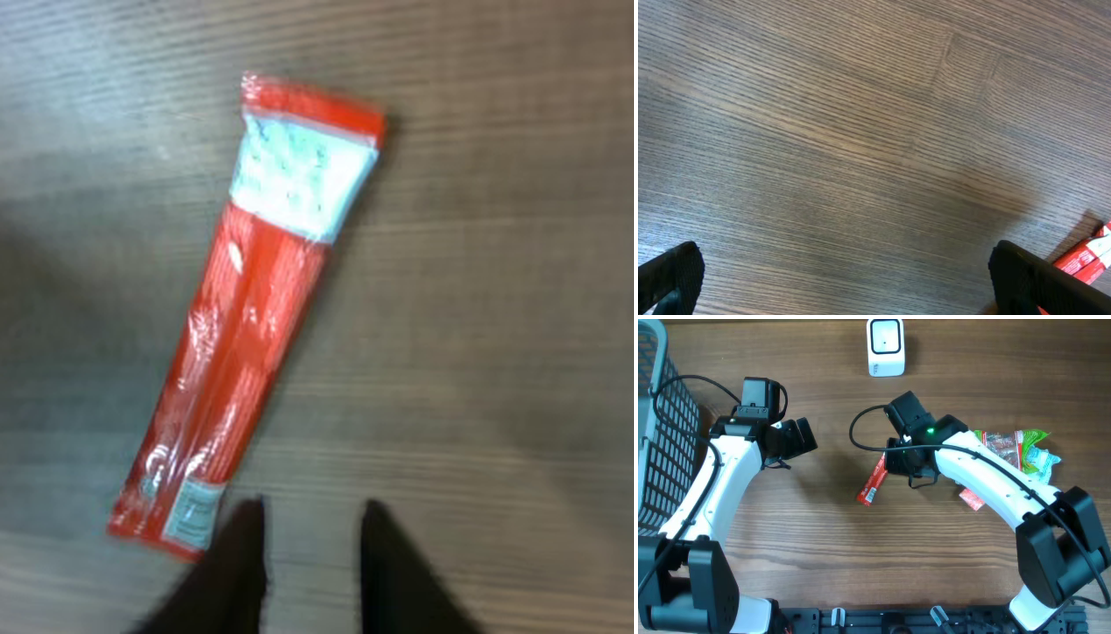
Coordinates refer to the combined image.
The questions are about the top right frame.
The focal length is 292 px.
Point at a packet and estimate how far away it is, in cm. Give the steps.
Location: (1091, 255)
Edge pixels: (1083, 240), (1105, 269)
Span in pixels = √((1105 − 1083)² + (269 − 240)²) = 36 px
Real span ≈ 2.7 cm
Distance from the camera = focal length × real span / span in pixels = 292 × 2.7 / 36 = 21.9 cm
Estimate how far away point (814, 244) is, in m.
0.195
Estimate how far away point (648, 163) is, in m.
0.173
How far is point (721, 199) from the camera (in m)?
0.182
